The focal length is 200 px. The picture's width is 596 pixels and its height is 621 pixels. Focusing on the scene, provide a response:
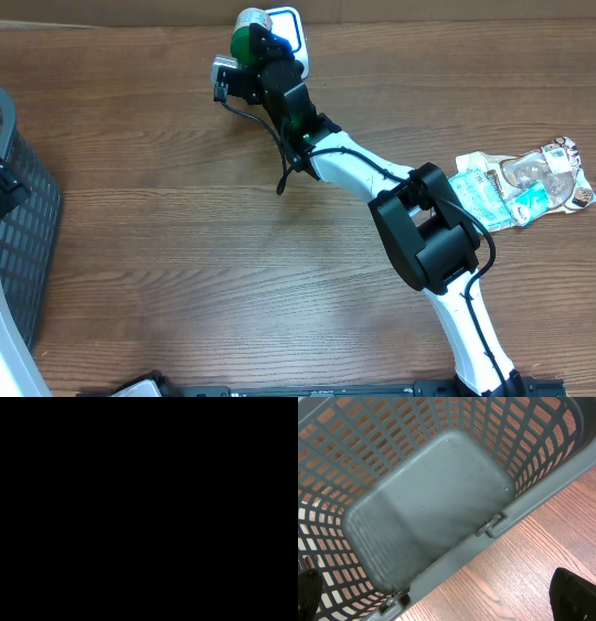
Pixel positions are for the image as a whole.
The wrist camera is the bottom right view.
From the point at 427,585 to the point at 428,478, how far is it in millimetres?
328

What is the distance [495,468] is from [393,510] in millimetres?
248

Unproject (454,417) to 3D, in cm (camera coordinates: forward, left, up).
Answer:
(43.8, -1.4, 19.6)

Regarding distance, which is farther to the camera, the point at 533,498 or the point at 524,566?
the point at 524,566

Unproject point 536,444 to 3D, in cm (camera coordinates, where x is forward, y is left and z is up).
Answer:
(29.6, -12.5, 9.1)

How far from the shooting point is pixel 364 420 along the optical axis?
325mm

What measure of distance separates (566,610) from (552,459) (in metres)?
0.225

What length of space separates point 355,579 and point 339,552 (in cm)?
6.4

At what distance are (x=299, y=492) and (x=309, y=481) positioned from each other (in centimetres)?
3.1

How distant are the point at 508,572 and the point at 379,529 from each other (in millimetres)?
293

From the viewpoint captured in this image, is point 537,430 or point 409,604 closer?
point 409,604

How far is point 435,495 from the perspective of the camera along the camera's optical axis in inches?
17.93

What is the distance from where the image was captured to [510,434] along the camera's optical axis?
0.336 metres

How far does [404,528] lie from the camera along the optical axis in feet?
1.477

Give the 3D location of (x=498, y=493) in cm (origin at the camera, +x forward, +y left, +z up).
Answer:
(44.0, -10.9, 3.2)

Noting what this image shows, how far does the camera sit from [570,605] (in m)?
0.081

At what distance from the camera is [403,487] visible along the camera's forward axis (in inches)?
18.39

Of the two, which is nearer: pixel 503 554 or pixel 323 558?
pixel 323 558

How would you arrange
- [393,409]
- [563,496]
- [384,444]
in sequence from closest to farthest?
[393,409] → [384,444] → [563,496]

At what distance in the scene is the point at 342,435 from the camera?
32.1 cm

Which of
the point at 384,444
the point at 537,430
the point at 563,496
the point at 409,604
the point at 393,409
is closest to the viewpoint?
the point at 409,604

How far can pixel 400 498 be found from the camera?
46.4cm

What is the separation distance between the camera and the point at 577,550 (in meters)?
0.406
